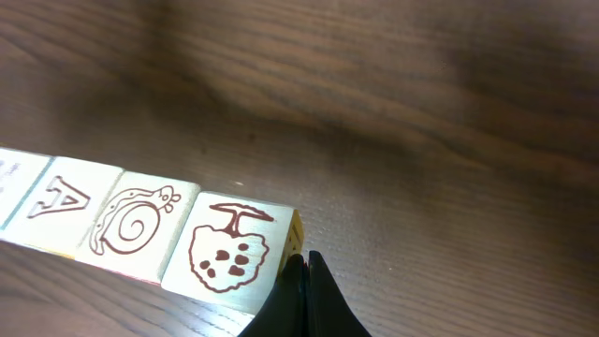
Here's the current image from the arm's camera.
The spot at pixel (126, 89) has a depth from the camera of 0.25 meters.
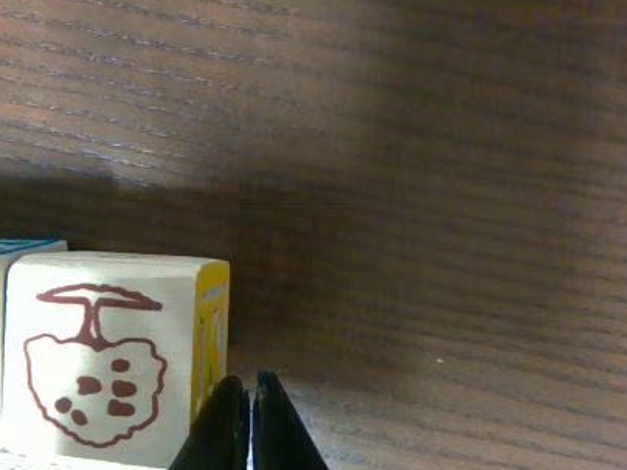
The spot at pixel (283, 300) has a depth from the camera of 0.11 meters.
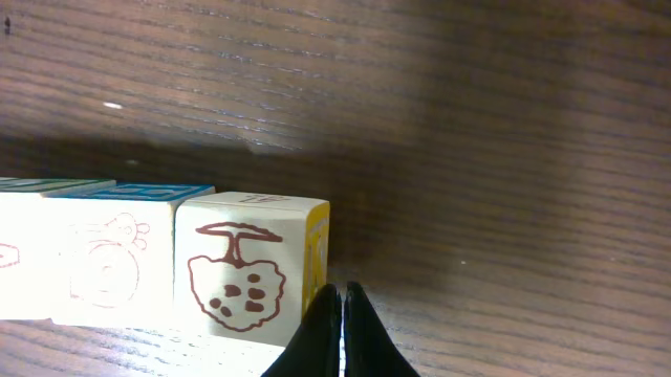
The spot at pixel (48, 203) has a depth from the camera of 0.08 meters.
